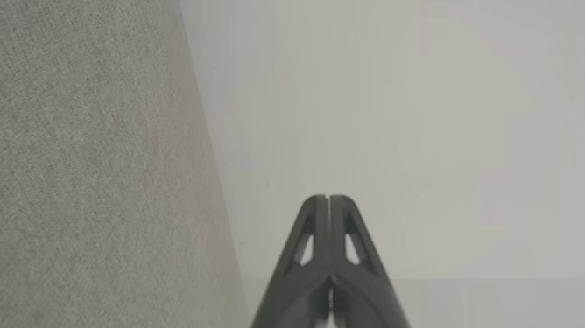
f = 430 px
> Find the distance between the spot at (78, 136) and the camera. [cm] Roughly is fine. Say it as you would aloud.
twenty-three centimetres
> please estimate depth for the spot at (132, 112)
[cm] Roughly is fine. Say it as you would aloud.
twenty-nine centimetres
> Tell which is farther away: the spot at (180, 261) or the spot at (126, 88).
the spot at (180, 261)
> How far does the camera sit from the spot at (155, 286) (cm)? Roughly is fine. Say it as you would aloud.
thirty-two centimetres
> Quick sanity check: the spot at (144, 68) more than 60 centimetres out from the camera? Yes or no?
no
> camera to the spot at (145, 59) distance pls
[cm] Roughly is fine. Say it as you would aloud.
thirty-one centimetres
